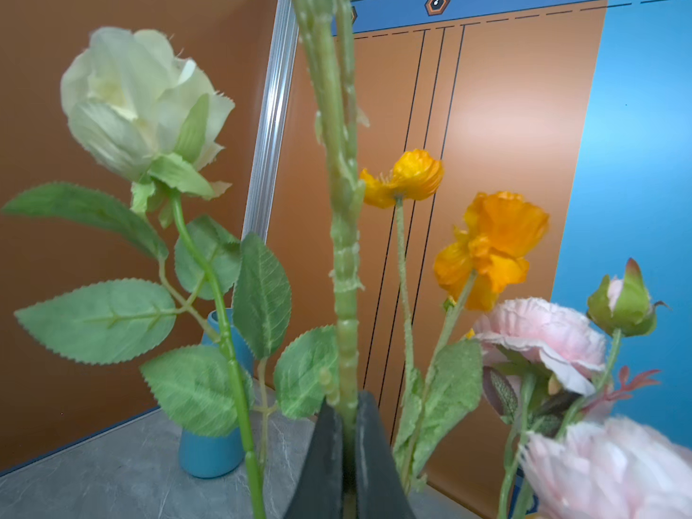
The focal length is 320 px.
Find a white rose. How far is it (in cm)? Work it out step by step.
Pixel: (131, 90)
Edge pixels: (97, 160), (185, 59)
Size in pixels = sqrt((185 - 97)**2 + (160 - 59)**2) = 134 px
True size ~ 5.9 cm
Distance from the camera = focal length * true size / size in pixels = 320 * 5.9 / 134 = 14.1 cm
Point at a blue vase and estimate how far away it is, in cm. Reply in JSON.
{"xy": [210, 454], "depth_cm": 45.7}
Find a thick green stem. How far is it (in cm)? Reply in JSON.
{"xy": [235, 393], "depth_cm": 14.6}
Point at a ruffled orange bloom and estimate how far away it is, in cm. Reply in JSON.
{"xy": [506, 224], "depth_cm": 15.5}
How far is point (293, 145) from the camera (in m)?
0.75
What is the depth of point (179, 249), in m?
0.15
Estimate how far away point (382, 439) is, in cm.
7.3
